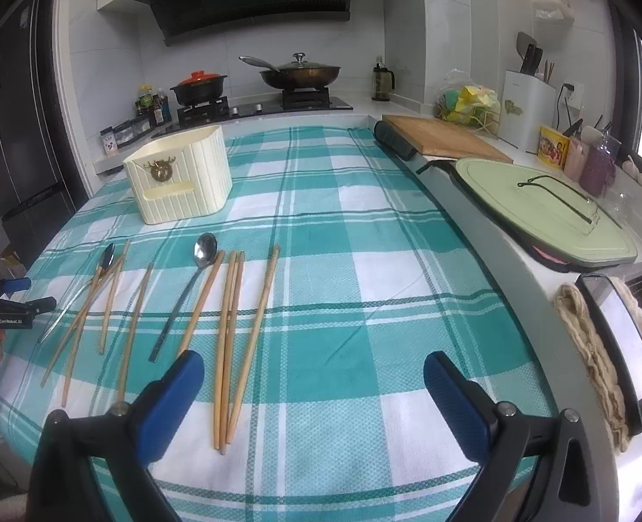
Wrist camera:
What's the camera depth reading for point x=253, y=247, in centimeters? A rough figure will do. 33
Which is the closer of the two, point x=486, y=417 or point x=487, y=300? point x=486, y=417
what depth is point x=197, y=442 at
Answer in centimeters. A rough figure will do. 15
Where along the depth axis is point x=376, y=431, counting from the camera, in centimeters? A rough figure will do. 16
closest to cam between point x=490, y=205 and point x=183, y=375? point x=183, y=375
